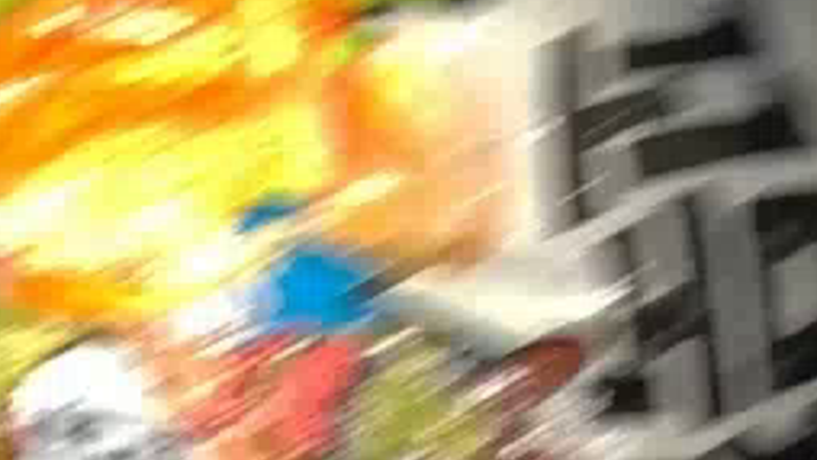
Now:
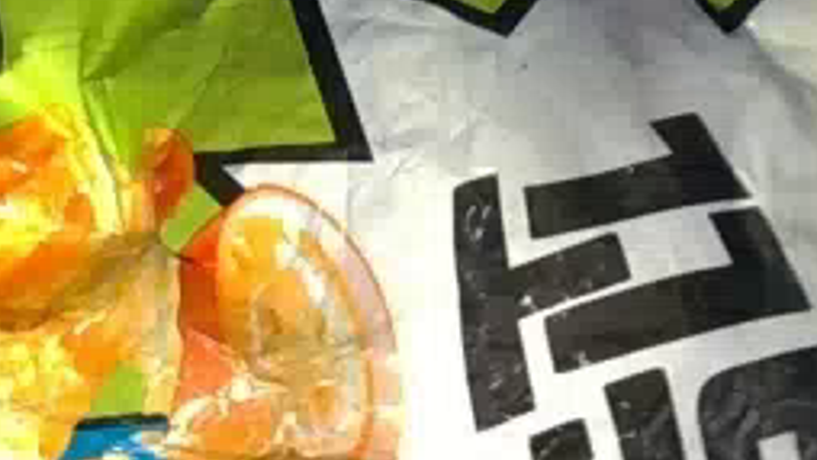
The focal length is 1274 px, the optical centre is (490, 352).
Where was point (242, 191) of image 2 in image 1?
[384, 34]
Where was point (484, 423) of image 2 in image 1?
[562, 224]
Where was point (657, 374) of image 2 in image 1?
[699, 198]
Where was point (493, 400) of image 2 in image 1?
[571, 207]
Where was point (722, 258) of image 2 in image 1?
[758, 110]
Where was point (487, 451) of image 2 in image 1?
[562, 248]
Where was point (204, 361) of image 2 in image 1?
[344, 162]
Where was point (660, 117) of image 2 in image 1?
out of view
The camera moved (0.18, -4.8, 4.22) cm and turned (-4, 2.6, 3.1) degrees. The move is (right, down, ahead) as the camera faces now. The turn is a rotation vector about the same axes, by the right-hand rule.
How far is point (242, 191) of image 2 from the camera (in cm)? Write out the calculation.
In image 1: (384, 34)
Lens distortion: small
With the camera's turn undone = (384, 34) rotated by (4, -2.6, -3.1) degrees = (303, -56)
Shift in y = -56 - 191 = -247 px
Pixels from centre = -56 - 352 = -408 px
Depth = (focal length * move down - pixels from centre * move ahead) / shift = (1274 * (-4.8) - (-408) * 4.22) / (-247) = (-6115.2 - (-1721.76)) / (-247) = -4393.44 / (-247) = 17.8 cm
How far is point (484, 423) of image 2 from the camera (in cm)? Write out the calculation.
In image 1: (562, 224)
Lens distortion: small
With the camera's turn undone = (562, 224) rotated by (4, -2.6, -3.1) degrees = (495, 131)
Shift in y = 131 - 423 = -292 px
Pixels from centre = 131 - 352 = -221 px
Depth = (focal length * move down - pixels from centre * move ahead) / shift = (1274 * (-4.8) - (-221) * 4.22) / (-292) = (-6115.2 - (-932.62)) / (-292) = -5182.58 / (-292) = 17.7 cm
